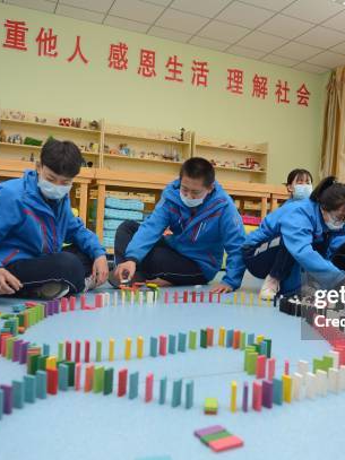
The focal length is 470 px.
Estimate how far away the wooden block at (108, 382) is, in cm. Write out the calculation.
Edges: (108, 367), (107, 395)
Actual span ≈ 6.8 cm
Span in the image = √((108 − 107)² + (395 − 367)²) = 28 px
Distance from the camera = focal length × actual span / span in the image = 470 × 6.8 / 28 = 114.1 cm
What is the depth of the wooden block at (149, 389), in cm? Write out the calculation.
Edges: (149, 372), (148, 402)
Actual span ≈ 7.1 cm
Span in the image = √((149 − 148)² + (402 − 372)²) = 30 px
Distance from the camera = focal length × actual span / span in the image = 470 × 7.1 / 30 = 111.2 cm
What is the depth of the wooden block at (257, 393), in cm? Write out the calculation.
Edges: (257, 380), (256, 411)
Actual span ≈ 7.4 cm
Span in the image = √((257 − 256)² + (411 − 380)²) = 31 px
Distance from the camera = focal length × actual span / span in the image = 470 × 7.4 / 31 = 112.2 cm
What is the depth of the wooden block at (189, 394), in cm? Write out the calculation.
Edges: (189, 380), (188, 409)
Actual span ≈ 6.6 cm
Span in the image = √((189 − 188)² + (409 − 380)²) = 29 px
Distance from the camera = focal length × actual span / span in the image = 470 × 6.6 / 29 = 107.0 cm
